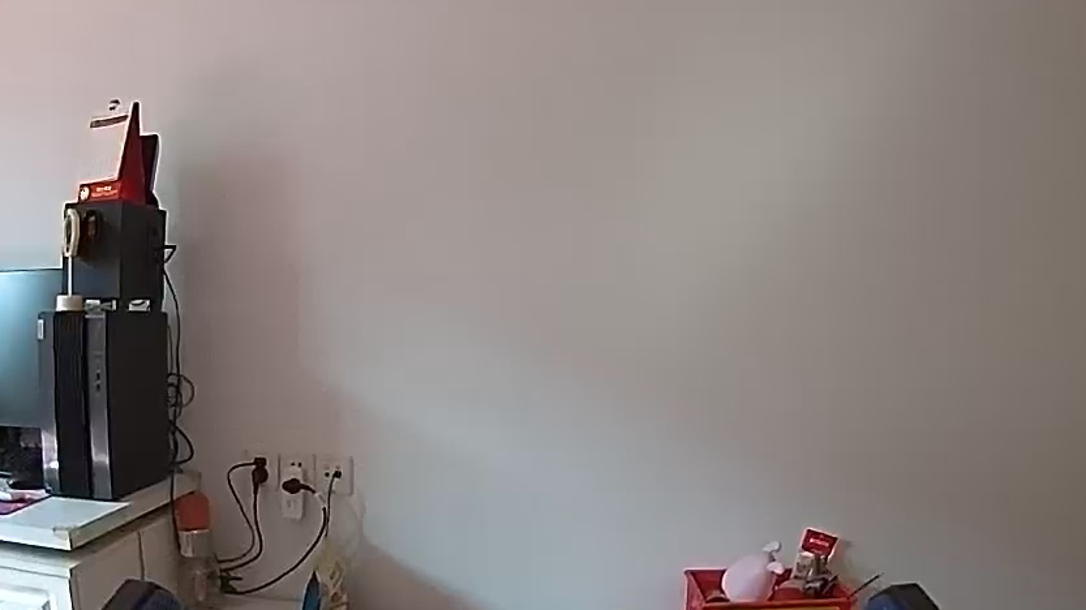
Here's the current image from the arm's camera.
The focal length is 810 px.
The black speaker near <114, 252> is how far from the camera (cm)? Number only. 144.2
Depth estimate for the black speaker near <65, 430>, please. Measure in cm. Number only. 137.9
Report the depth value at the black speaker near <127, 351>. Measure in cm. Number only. 146.0
